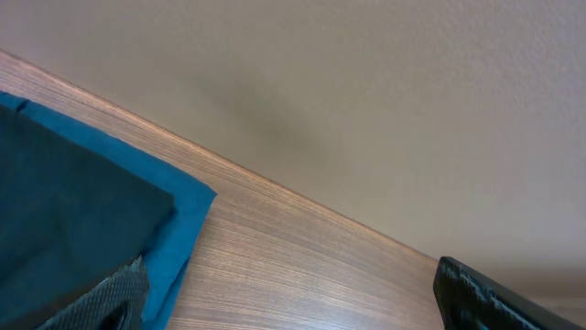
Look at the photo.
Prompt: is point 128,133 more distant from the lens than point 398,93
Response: yes

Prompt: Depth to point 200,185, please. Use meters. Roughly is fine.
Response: 0.35 meters

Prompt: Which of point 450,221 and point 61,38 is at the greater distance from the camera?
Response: point 450,221

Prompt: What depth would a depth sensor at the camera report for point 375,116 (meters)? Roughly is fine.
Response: 0.35 meters

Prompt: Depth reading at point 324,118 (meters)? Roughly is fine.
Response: 0.37 meters

